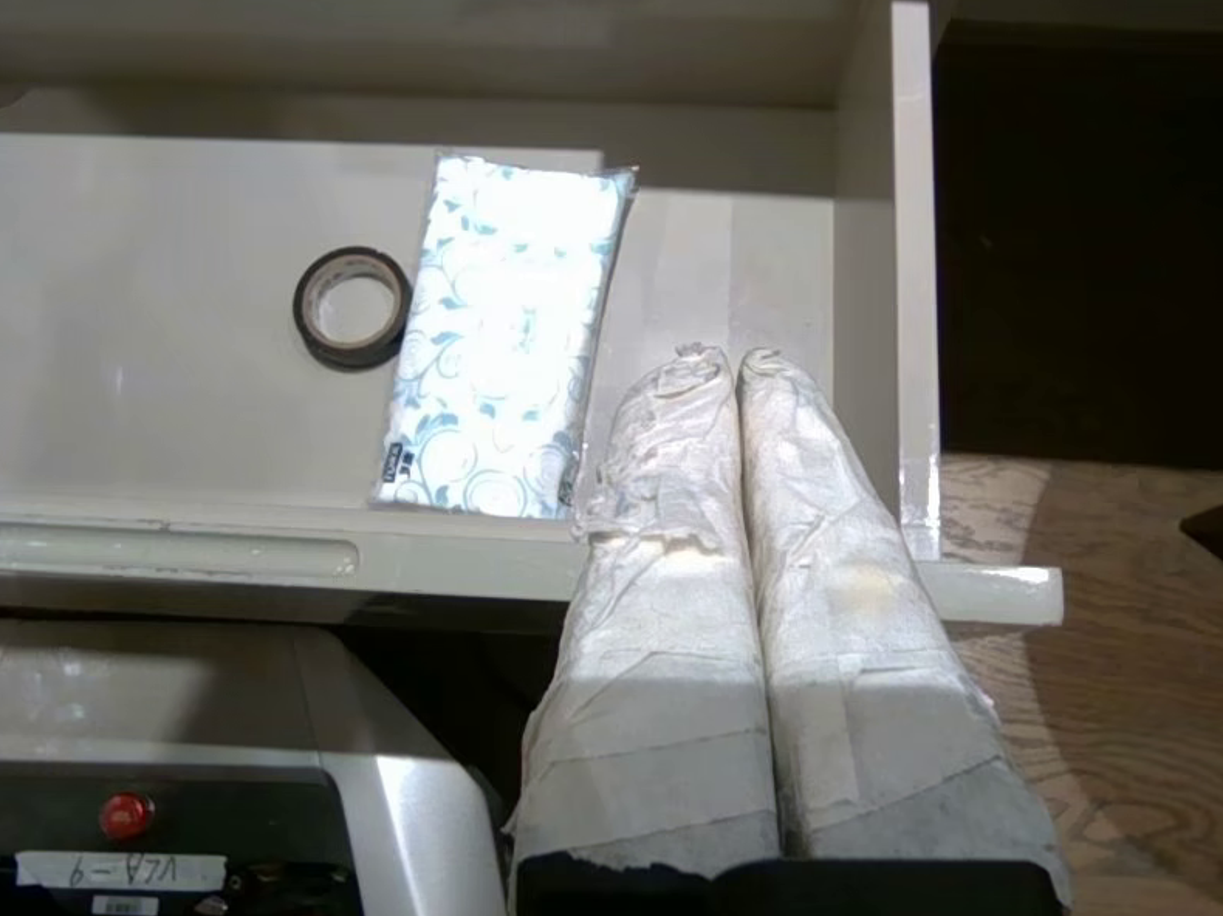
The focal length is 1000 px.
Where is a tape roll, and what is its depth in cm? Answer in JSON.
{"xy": [349, 265], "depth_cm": 55.1}
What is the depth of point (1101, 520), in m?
0.900
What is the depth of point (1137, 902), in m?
0.819
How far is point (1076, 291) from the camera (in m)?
0.956
